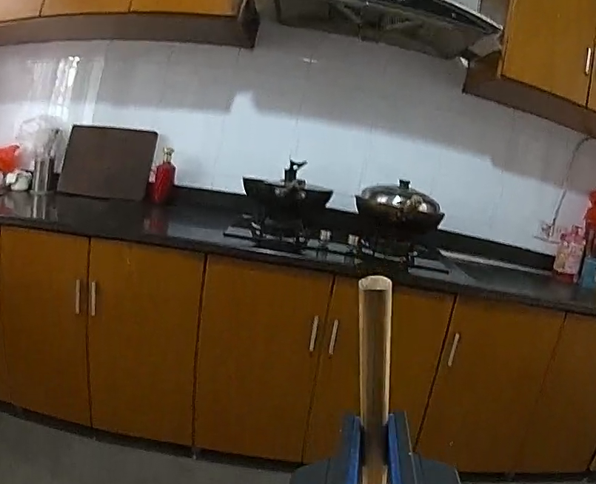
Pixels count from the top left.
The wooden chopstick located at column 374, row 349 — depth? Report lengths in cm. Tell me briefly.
About 10 centimetres from the camera.
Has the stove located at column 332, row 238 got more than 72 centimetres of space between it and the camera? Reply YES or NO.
YES
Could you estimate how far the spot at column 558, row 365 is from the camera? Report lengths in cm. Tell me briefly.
It's 137 centimetres away.
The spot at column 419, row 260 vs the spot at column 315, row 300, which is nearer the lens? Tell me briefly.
The spot at column 315, row 300 is closer.
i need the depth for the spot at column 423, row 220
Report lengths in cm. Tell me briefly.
About 152 centimetres from the camera.
